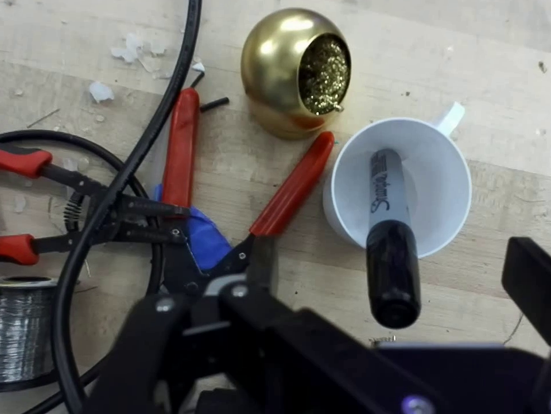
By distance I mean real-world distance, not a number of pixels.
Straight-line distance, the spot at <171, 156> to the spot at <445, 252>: 0.198 m.
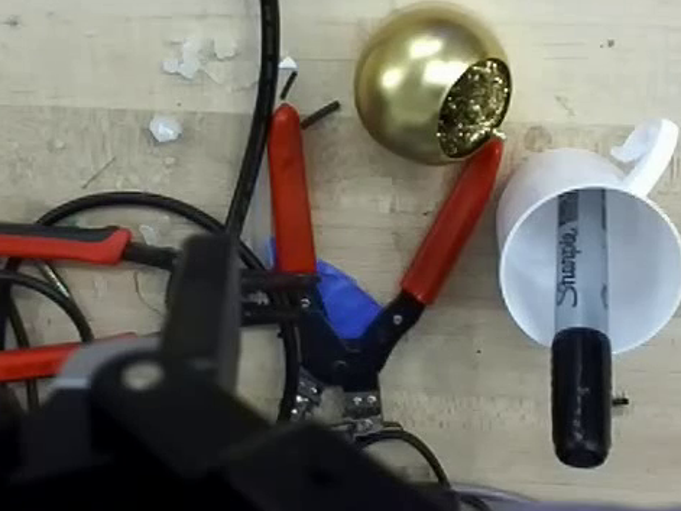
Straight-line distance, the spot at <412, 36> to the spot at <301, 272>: 0.135 m.
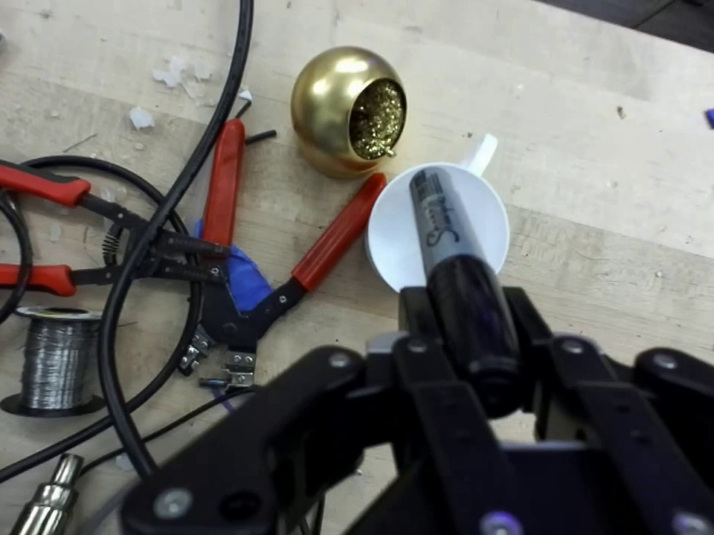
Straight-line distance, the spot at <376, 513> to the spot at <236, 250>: 0.283 m.
